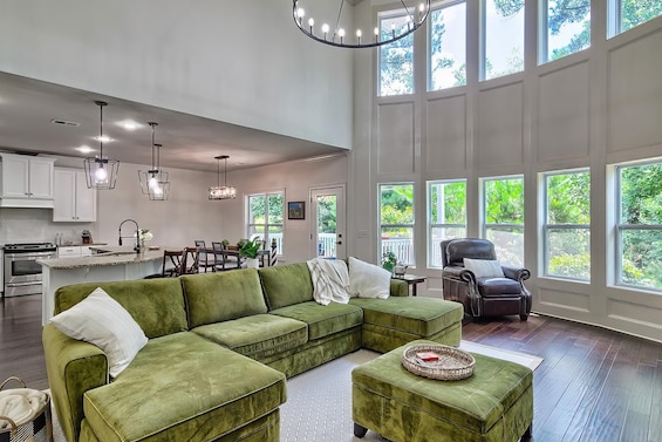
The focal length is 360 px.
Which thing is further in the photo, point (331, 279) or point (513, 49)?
point (513, 49)

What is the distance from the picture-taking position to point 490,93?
5.65 metres

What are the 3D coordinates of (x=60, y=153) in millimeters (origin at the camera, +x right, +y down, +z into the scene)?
(-5448, -1375, 7293)

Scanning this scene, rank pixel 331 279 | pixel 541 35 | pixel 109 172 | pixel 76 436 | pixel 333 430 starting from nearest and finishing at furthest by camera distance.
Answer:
pixel 76 436 < pixel 333 430 < pixel 331 279 < pixel 541 35 < pixel 109 172

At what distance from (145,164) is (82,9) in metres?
5.61

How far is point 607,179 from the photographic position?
14.7ft

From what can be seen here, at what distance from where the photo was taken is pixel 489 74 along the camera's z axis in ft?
18.8

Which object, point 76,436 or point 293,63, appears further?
point 293,63

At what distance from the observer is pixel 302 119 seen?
231 inches

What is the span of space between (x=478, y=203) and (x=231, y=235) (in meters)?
6.71

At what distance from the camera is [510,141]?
5.46 m

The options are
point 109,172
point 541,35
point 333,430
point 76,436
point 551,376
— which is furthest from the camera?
point 109,172

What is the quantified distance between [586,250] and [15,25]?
22.3 ft

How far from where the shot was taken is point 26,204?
684 cm

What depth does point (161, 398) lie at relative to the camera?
1767 millimetres

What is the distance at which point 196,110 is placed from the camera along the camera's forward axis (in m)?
4.53

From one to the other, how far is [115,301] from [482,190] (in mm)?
5269

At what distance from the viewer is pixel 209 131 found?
546cm

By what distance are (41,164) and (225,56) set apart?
4.84 metres

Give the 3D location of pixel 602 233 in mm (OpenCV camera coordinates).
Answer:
(3487, 162, 4547)

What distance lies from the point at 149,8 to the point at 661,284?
6.65 meters

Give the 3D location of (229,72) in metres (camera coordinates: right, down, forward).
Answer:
(-1.37, -2.01, 4.84)

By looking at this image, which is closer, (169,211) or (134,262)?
(134,262)
